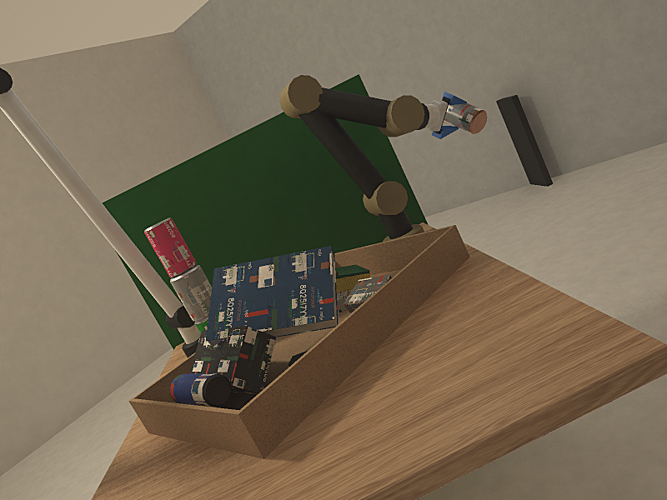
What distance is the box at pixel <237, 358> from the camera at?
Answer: approx. 37.5in
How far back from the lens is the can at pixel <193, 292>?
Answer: approx. 48.1in
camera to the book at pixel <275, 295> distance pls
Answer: approx. 40.9in
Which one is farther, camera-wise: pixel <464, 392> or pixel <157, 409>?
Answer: pixel <157, 409>
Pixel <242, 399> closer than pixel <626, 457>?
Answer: yes
